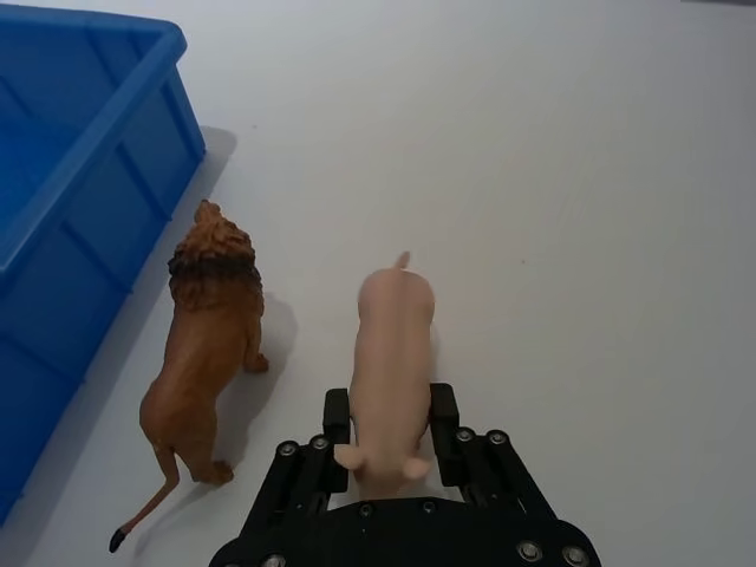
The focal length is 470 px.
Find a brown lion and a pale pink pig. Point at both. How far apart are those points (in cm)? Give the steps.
Brown lion: pixel (214, 343), depth ≈ 16.0 cm
Pale pink pig: pixel (390, 343), depth ≈ 16.4 cm
Difference in the image plane ≈ 6.1 cm
Depth difference = 16.4 - 16.0 = 0.4 cm
Straight-line distance = √(difference in the image plane² + depth difference²) = √(6.1² + 0.4²) = 6.1 cm
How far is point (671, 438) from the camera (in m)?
0.190
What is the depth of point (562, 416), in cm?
19.5
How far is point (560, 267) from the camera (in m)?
0.234
